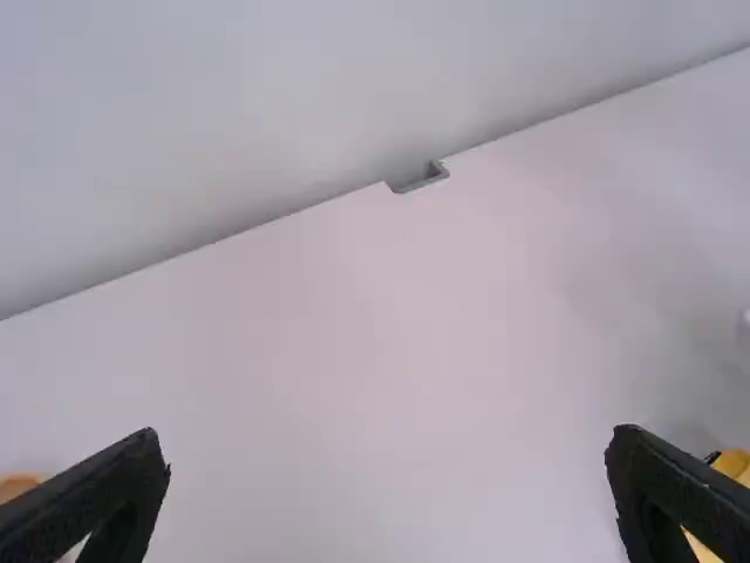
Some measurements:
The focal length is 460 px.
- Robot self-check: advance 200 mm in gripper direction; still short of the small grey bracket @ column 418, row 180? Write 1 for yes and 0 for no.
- 1
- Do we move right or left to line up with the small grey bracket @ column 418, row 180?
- Right.
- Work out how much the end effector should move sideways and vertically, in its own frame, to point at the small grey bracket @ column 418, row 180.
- 37 mm to the right, 47 mm down.
